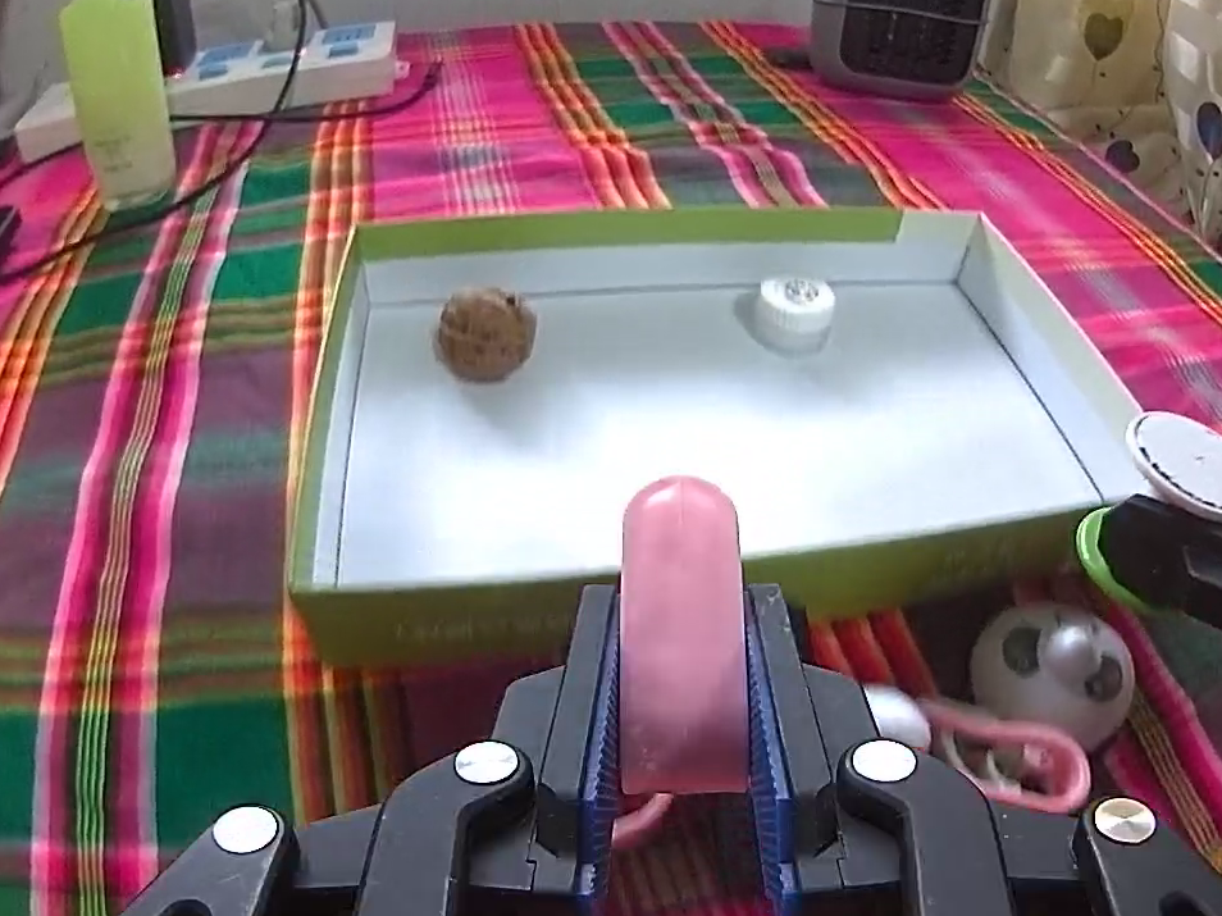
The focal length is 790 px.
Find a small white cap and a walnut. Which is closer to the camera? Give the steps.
Small white cap: pixel (796, 311), depth ≈ 26.0 cm
Walnut: pixel (488, 333), depth ≈ 23.2 cm
Compare the depths: 23.2 < 26.0
Answer: walnut
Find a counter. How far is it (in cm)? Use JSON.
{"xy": [40, 564], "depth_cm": 17.5}
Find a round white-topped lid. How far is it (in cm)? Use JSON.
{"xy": [1193, 461], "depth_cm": 13.3}
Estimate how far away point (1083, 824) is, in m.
0.063
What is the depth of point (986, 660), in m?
0.181
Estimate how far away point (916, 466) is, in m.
0.240
